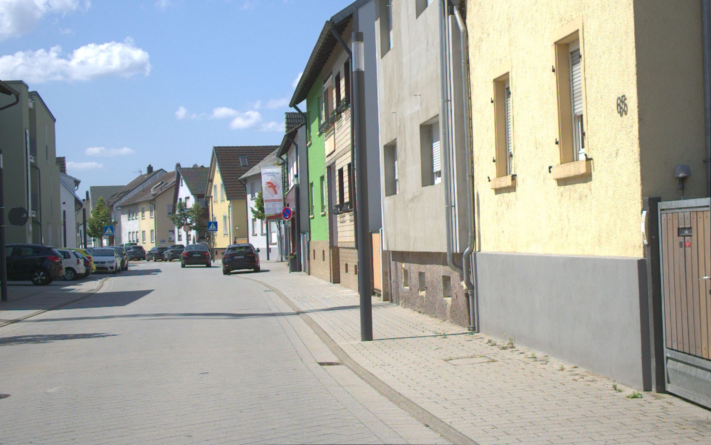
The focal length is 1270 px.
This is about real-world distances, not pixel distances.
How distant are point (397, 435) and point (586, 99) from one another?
5.41 meters

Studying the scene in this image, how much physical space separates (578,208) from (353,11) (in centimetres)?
2016

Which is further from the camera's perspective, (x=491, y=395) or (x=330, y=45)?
(x=330, y=45)

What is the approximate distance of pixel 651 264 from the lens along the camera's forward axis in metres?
11.2

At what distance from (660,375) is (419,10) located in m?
12.9

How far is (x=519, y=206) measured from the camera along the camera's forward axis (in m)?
16.4

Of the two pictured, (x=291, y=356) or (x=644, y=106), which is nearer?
(x=644, y=106)

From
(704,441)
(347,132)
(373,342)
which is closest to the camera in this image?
(704,441)

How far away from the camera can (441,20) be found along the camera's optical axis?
20.7 m

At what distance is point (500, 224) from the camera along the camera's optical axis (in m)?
17.7

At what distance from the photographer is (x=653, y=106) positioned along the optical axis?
1129 centimetres

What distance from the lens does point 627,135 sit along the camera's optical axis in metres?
11.8

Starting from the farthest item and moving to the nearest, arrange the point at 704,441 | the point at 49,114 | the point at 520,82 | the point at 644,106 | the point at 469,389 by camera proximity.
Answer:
the point at 49,114, the point at 520,82, the point at 469,389, the point at 644,106, the point at 704,441

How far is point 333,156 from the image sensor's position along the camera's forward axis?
45160 millimetres

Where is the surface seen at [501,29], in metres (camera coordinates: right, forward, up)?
(2.02, 17.26, 2.55)

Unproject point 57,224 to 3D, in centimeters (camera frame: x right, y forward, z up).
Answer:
(-1723, 7398, -37)

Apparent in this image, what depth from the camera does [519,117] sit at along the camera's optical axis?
17013 millimetres

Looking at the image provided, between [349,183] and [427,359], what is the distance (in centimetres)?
2352

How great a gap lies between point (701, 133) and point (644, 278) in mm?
1382

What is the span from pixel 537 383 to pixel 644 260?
1791 mm

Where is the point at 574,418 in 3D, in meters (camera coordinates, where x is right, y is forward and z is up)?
(1.78, 10.22, -1.60)

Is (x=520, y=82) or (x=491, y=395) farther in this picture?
(x=520, y=82)

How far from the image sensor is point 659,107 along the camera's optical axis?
11324 mm
